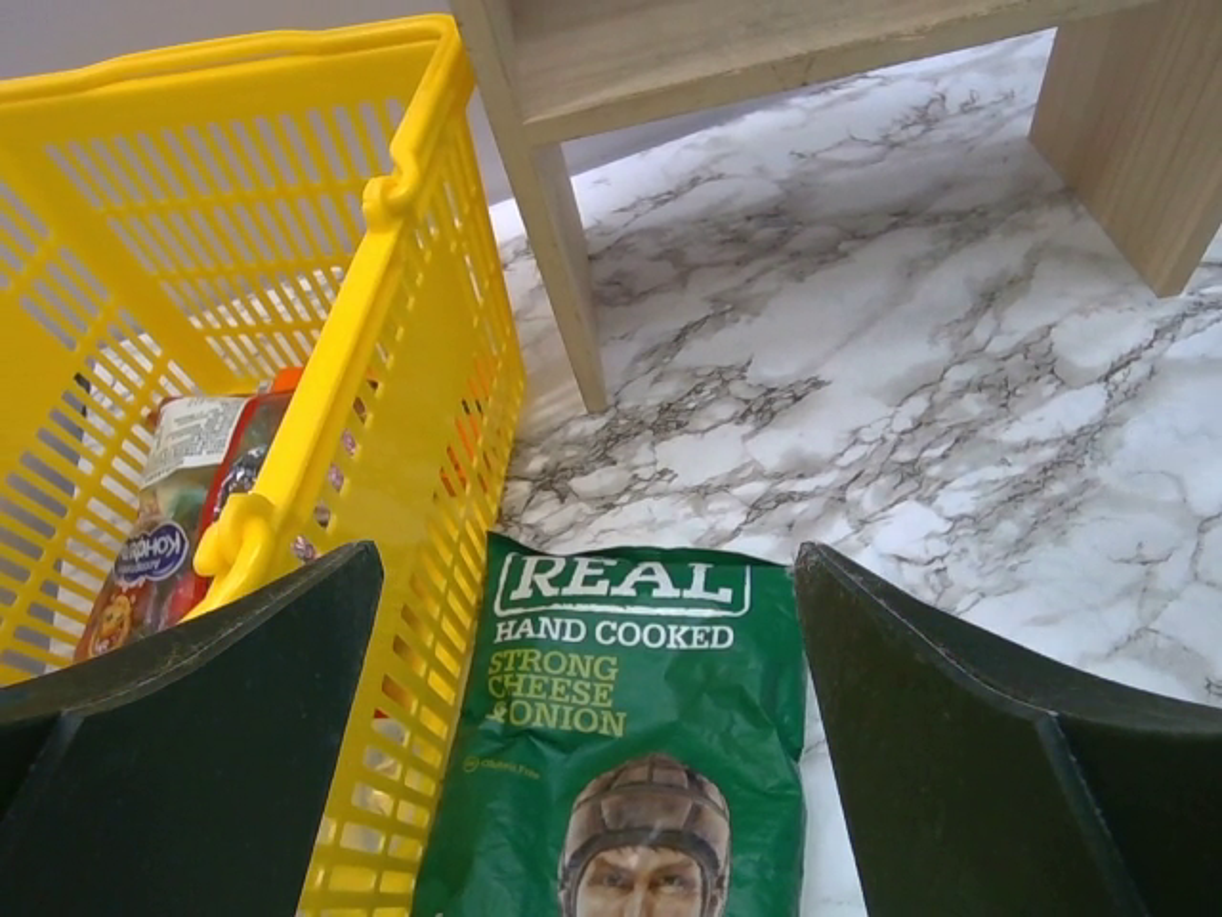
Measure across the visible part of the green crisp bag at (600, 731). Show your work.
Physical size ≈ 16.5 cm
Endpoints: (459, 726), (800, 740)
Size in the image = √((800 - 459)² + (740 - 726)²) = 341 px
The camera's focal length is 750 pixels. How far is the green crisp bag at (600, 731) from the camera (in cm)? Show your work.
Distance = focal length × physical size / size in the image = 750 × 16.5 / 341 = 36.3 cm
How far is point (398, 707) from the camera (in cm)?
32.6
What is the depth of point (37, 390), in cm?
44.6
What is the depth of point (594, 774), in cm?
34.1
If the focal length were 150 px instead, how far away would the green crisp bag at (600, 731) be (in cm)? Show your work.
Distance = focal length × physical size / size in the image = 150 × 16.5 / 341 = 7.3 cm
